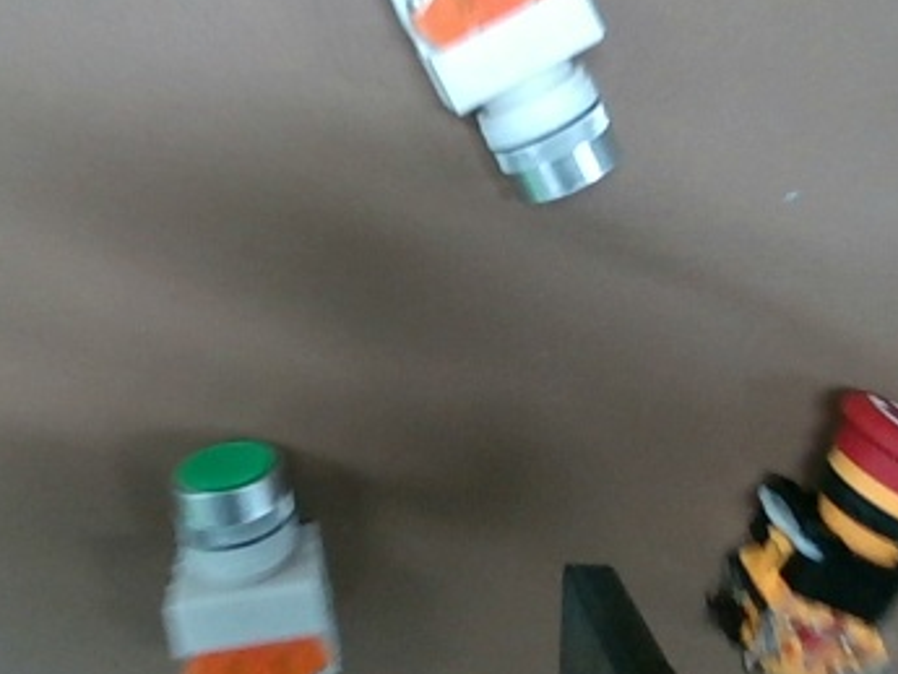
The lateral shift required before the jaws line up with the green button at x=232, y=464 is 1.4 centimetres left.
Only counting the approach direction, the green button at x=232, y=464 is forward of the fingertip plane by 8.6 centimetres.
